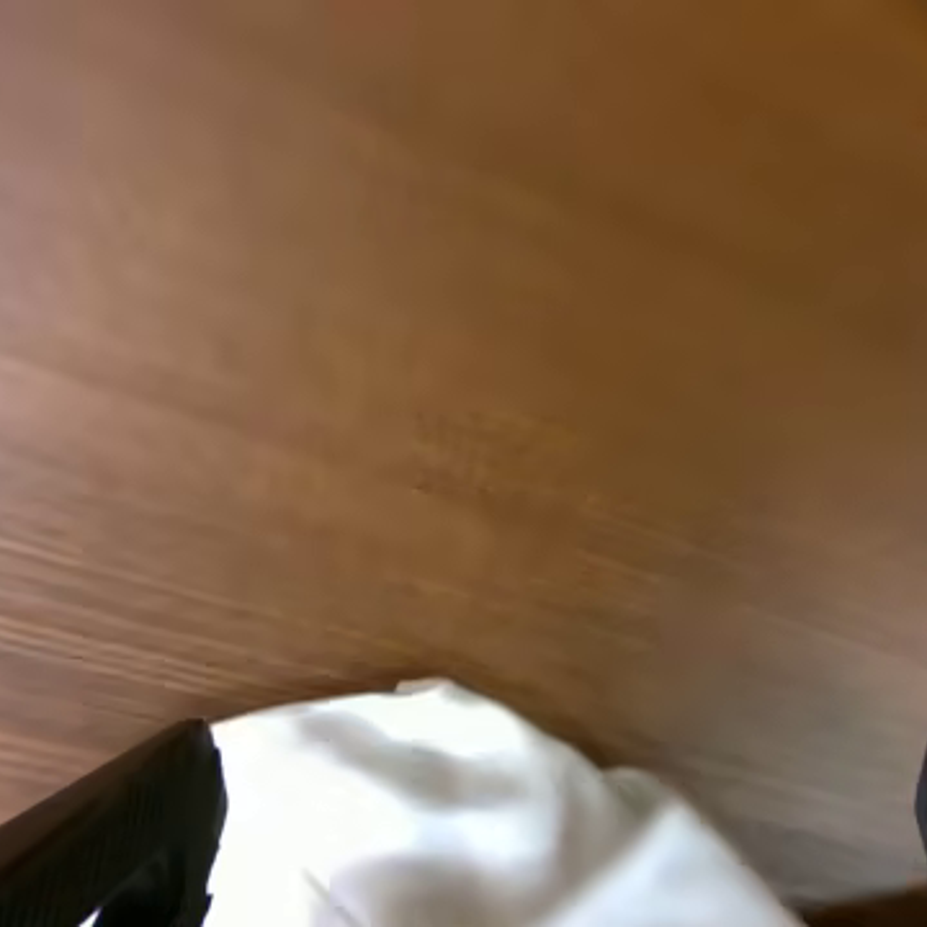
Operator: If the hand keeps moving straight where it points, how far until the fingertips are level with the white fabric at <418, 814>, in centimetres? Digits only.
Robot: 5.8
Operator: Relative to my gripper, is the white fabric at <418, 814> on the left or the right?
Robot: left
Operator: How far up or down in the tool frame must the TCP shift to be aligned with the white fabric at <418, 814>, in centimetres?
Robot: down: 7.5
